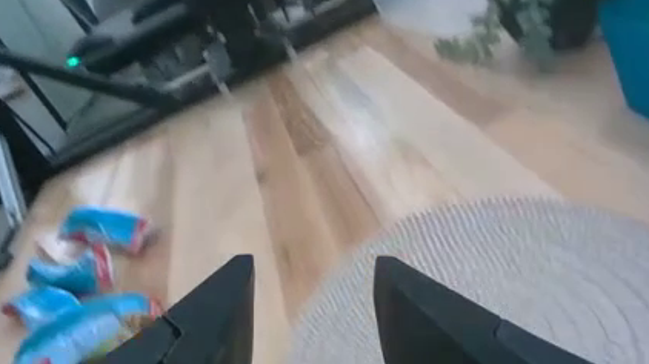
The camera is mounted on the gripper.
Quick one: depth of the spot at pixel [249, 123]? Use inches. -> 23
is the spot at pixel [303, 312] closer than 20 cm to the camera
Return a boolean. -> false
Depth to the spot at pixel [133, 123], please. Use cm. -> 70
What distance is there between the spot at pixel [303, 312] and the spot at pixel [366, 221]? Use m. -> 0.09
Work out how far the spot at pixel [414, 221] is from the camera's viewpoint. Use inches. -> 12
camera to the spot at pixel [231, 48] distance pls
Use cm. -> 69
